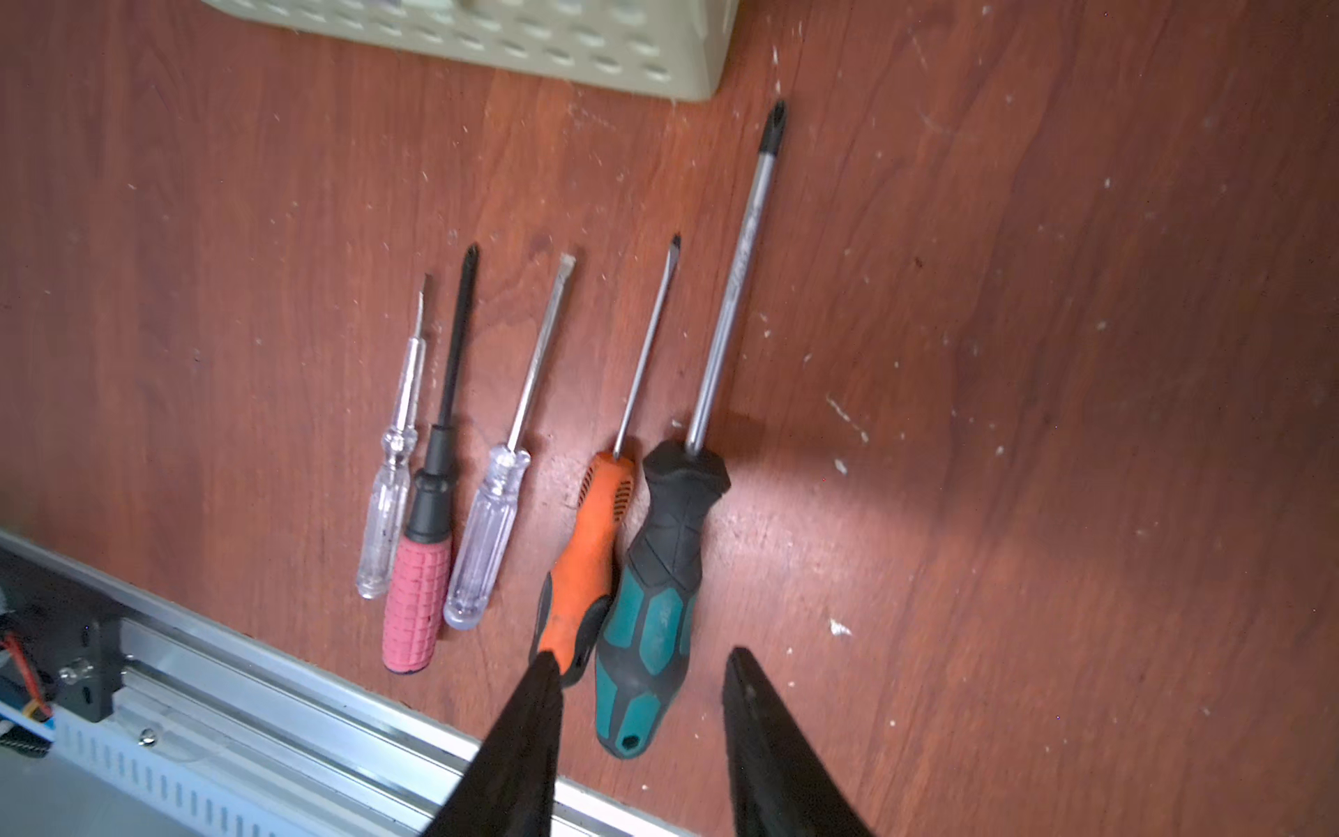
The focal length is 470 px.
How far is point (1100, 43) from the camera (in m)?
0.12
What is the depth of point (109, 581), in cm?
24.9
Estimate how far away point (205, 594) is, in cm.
23.5
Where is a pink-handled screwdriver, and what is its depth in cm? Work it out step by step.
Pixel: (420, 573)
Opposite edges: (403, 673), (474, 244)
Apparent size = √((474 − 403)² + (673 − 244)²) = 435 px
Actual size ≈ 16.1 cm
Distance = focal length × actual size ÷ apparent size = 470 × 16.1 ÷ 435 = 17.4 cm
